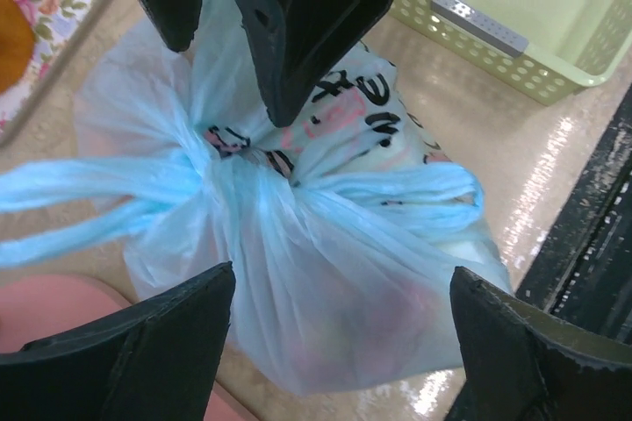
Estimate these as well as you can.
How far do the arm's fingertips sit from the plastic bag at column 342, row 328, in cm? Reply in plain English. The plastic bag is located 5.8 cm from the end effector's fingertips.
